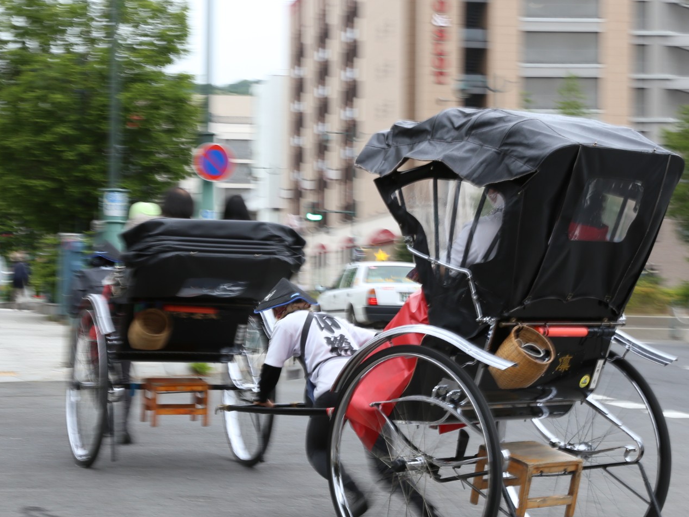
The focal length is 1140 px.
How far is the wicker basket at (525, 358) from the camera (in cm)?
475.8
